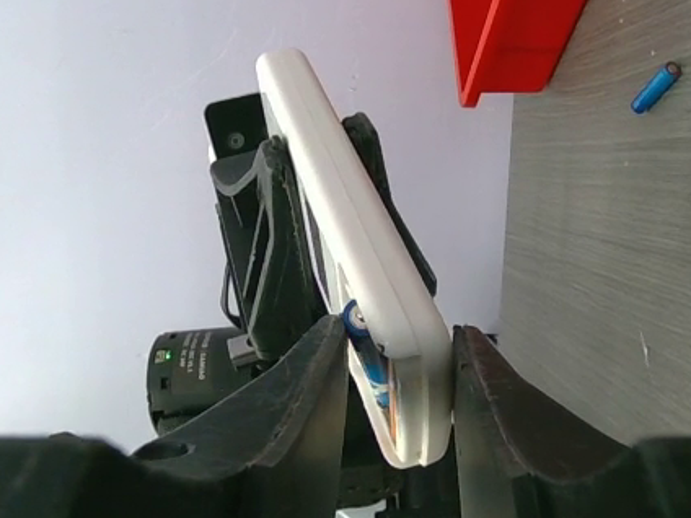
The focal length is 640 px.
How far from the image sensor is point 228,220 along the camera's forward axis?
0.877 ft

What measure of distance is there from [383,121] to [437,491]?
428mm

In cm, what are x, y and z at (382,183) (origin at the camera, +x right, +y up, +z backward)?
(1.1, 2.2, -18.8)

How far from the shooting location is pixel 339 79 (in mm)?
716

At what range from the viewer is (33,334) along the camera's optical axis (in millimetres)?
750

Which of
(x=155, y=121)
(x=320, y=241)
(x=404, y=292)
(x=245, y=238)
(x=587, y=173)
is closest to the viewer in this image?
(x=404, y=292)

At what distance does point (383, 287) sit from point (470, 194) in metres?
0.627

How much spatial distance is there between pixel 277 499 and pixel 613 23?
45.9cm

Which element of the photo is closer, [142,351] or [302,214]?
[302,214]

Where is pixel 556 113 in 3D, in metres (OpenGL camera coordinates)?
(0.185, 0.128, -0.543)

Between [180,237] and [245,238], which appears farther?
[180,237]

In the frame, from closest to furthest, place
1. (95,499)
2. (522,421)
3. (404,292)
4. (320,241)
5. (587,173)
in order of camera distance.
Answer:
(95,499) < (522,421) < (404,292) < (320,241) < (587,173)

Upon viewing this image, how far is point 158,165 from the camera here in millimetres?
723

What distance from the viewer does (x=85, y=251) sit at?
73.6 centimetres

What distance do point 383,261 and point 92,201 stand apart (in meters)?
0.655

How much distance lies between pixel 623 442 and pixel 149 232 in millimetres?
540

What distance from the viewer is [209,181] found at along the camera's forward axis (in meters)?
0.730

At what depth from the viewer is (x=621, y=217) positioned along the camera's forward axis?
1.373 feet

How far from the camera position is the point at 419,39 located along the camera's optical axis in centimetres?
71.3

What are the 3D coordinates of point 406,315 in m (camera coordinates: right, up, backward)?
(0.013, -0.011, -0.129)

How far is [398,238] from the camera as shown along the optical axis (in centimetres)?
14.6

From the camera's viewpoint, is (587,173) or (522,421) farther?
(587,173)

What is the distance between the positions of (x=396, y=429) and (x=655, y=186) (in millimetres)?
303
